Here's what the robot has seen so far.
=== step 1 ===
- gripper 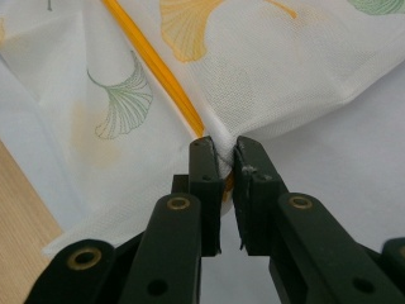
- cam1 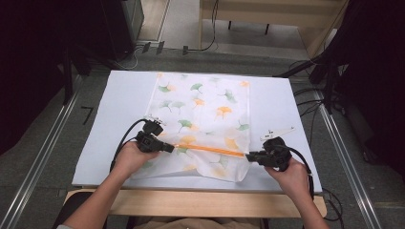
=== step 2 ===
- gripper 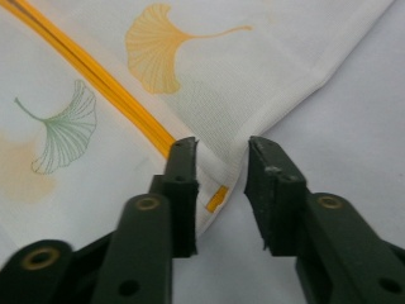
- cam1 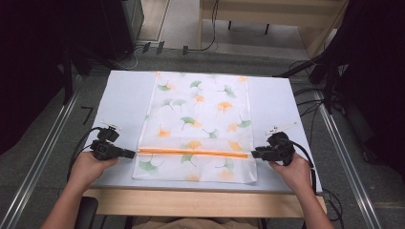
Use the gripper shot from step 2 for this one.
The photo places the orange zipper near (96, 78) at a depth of 6.3 inches.
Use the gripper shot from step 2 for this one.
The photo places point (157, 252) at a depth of 2.2 inches.
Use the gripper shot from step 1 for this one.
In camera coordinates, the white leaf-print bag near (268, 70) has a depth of 5.8 inches.
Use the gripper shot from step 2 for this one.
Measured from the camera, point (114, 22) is 6.7 inches away.
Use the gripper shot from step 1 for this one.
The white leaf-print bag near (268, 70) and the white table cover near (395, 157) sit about 3.2 inches from each other.
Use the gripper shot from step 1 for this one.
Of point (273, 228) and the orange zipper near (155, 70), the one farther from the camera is the orange zipper near (155, 70).
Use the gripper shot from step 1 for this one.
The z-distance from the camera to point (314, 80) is 5.8 inches.
